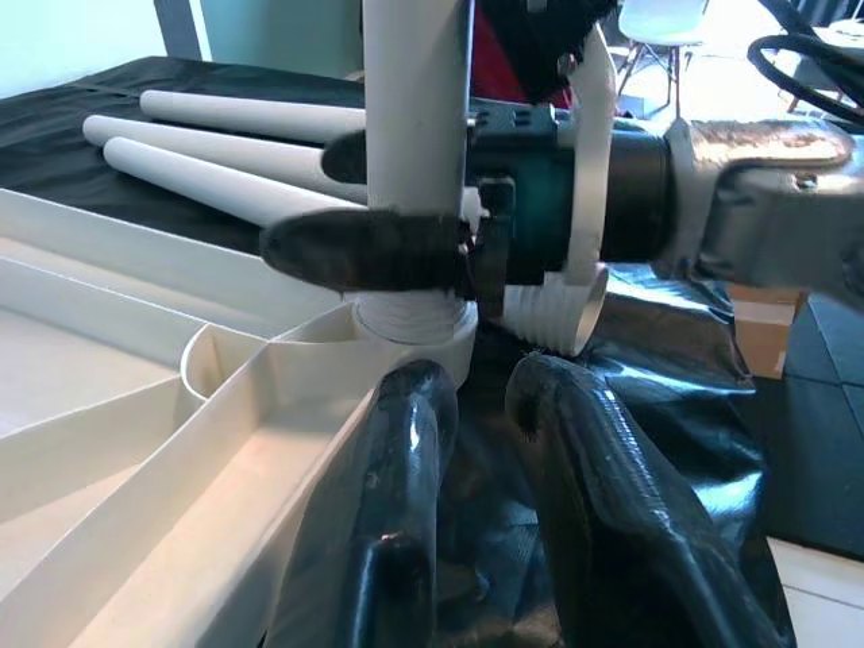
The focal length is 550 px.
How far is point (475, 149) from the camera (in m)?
0.186
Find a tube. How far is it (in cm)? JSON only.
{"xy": [253, 199], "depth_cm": 32.7}
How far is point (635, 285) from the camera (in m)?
0.318
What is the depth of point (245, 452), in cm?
19.2
